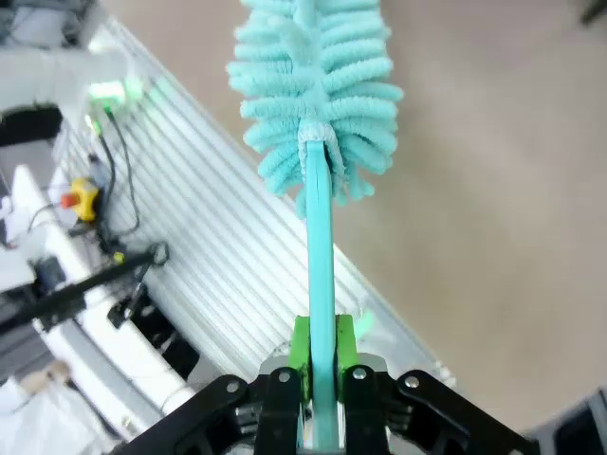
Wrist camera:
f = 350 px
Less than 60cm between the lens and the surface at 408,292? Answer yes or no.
yes

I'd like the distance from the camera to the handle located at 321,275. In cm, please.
12.5cm

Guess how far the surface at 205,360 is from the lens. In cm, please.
75.0cm

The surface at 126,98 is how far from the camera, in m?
0.650m

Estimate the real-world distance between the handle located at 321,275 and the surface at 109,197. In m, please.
0.776m

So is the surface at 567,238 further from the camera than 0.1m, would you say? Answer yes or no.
yes

